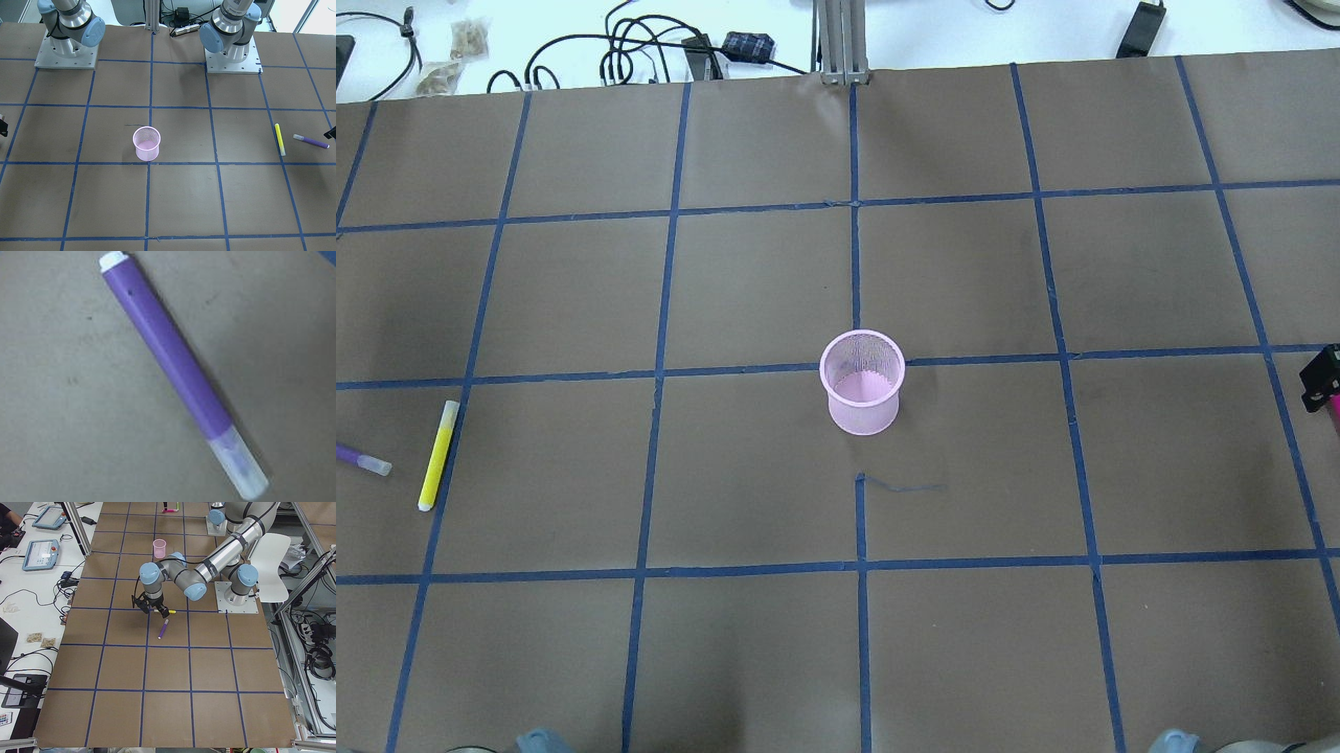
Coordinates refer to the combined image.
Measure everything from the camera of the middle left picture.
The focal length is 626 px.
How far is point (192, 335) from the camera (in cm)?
30.0
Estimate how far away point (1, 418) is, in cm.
31.4
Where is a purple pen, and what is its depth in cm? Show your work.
Pixel: (182, 386)
Edge pixels: (109, 252), (262, 495)
Size in the image = √((262 - 109)² + (495 - 252)²) = 287 px
True size ≈ 13.7 cm
Distance from the camera = focal length · true size / size in the image = 626 · 13.7 / 287 = 29.9 cm
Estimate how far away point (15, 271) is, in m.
0.297
